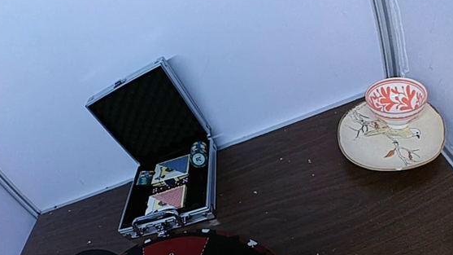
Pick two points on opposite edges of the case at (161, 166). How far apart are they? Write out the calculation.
Actual size: about 30.4 cm
Edges: (137, 71), (177, 228)
Size in the image = sqrt((177 - 137)^2 + (228 - 71)^2) = 162 px
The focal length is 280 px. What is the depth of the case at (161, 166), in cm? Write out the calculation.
Depth = focal length * actual size / size in the image = 280 * 30.4 / 162 = 52.5 cm
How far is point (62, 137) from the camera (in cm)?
64.4
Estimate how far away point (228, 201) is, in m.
0.50
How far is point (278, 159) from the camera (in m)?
0.53
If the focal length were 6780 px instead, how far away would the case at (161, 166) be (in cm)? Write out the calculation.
Depth = focal length * actual size / size in the image = 6780 * 30.4 / 162 = 1272.3 cm
